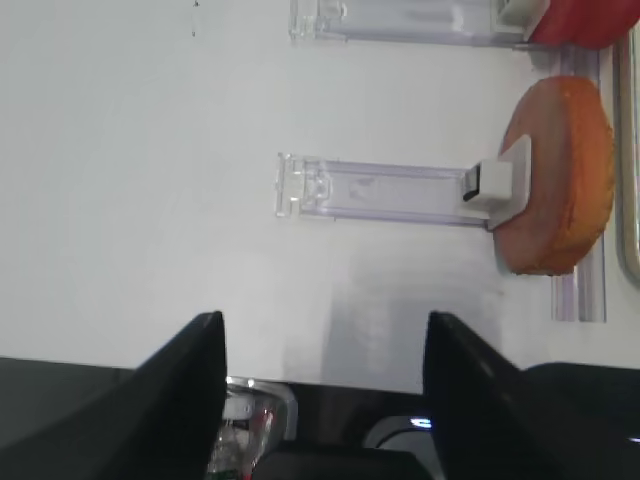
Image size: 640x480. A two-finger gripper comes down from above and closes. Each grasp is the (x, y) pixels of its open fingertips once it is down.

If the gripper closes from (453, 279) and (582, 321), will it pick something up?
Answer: No

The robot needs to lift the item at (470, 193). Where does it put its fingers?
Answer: [[496, 157], [621, 200]]

